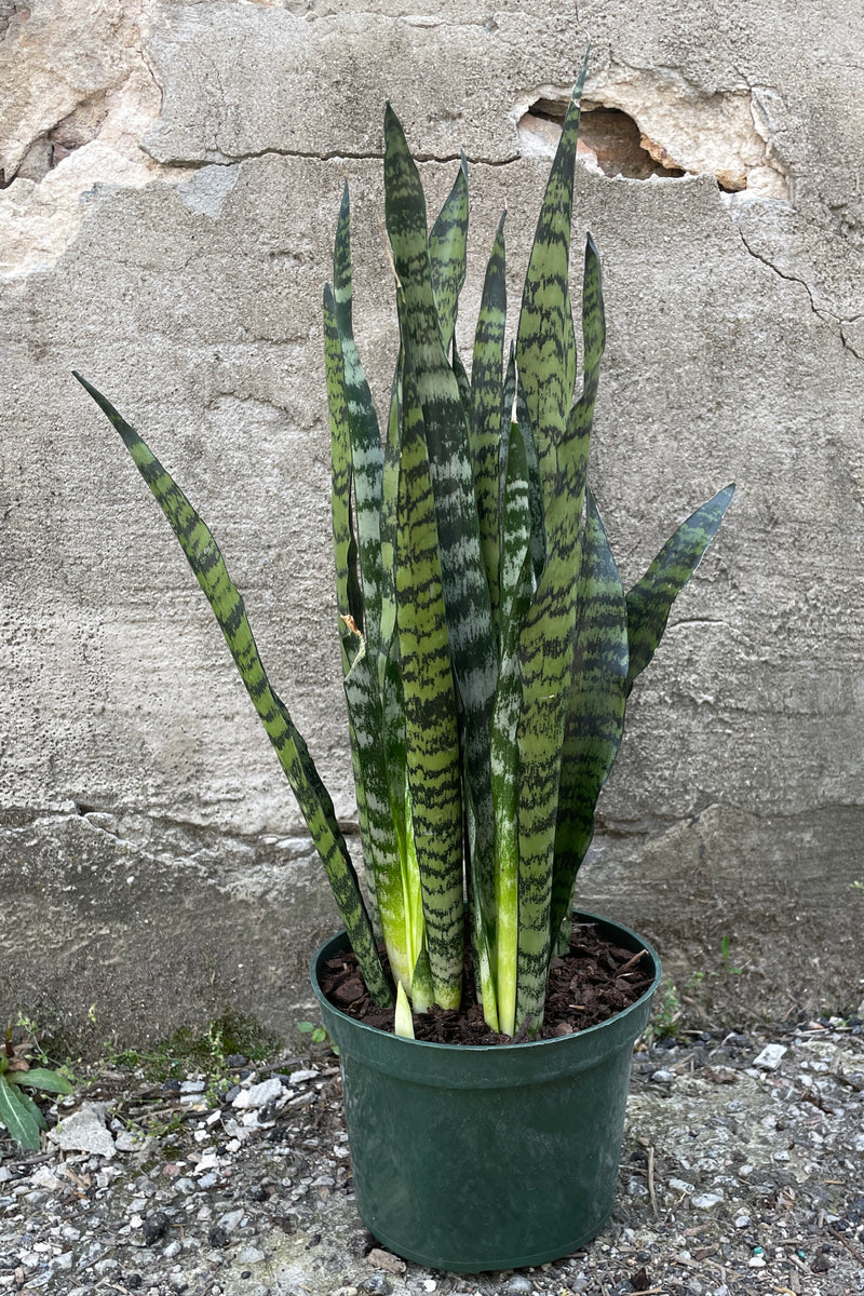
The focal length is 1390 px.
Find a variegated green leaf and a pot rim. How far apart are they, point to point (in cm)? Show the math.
Variegated green leaf: pixel (561, 559), depth ≈ 80.3 cm
Pot rim: pixel (509, 1045), depth ≈ 83.8 cm
Gap across the image ≈ 29.2 cm
Depth gap = 83.8 - 80.3 = 3.5 cm
Total distance = √(gap across the image² + depth gap²) = √(29.2² + 3.5²) = 29.4 cm
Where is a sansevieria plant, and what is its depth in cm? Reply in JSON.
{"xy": [466, 607], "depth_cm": 86.2}
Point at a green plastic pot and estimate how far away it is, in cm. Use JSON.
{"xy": [487, 1134], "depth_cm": 86.6}
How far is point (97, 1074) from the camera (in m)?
1.149
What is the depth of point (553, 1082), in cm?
87.0
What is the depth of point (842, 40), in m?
1.174
